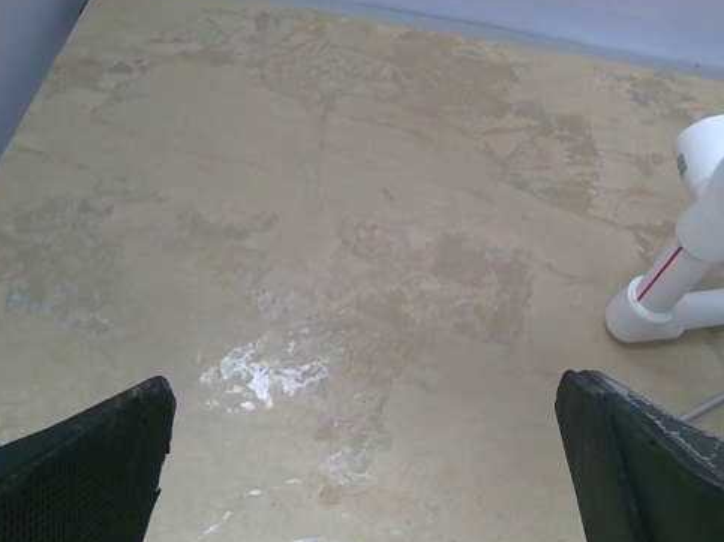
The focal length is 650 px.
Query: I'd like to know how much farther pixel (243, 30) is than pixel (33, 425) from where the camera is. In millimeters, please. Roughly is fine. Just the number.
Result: 172
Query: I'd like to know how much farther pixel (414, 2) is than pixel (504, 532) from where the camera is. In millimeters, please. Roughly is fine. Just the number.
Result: 230
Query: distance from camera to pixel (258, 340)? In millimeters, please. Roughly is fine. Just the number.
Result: 424
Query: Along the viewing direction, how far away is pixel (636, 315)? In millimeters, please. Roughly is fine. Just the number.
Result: 394
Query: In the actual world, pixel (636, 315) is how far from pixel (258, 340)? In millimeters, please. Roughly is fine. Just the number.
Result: 242
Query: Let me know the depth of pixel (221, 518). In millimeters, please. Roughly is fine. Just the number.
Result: 370
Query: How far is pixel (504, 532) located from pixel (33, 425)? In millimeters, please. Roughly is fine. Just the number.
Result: 285
